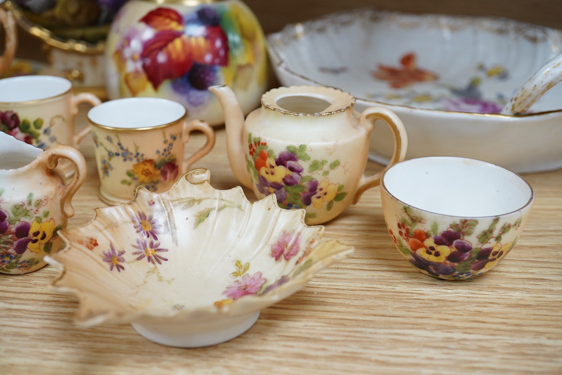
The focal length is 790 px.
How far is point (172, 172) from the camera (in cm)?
38.3
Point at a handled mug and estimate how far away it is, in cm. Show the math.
Position in the image: (141, 145)
Edges: (98, 166), (204, 122)
Apparent size = sqrt((204 - 98)**2 + (166 - 122)**2) = 115 px
Real size ~ 5.5 cm
Distance = focal length * real size / apparent size = 790 * 5.5 / 115 = 37.8 cm
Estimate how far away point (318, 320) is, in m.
0.300
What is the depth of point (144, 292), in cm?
30.2
